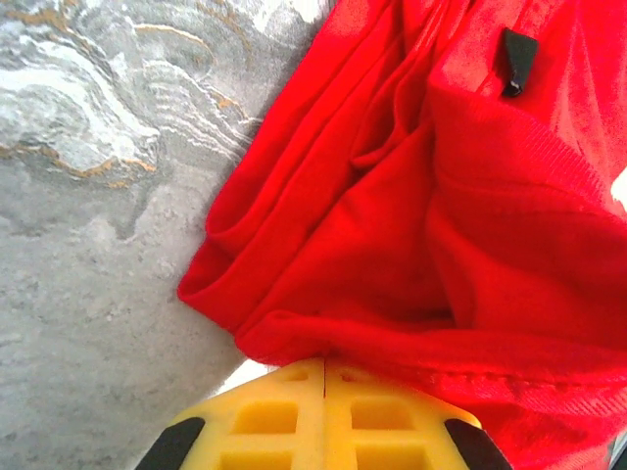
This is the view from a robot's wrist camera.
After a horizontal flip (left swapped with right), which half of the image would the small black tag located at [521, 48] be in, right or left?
left
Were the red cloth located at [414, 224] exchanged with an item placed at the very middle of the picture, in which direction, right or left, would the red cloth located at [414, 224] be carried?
left
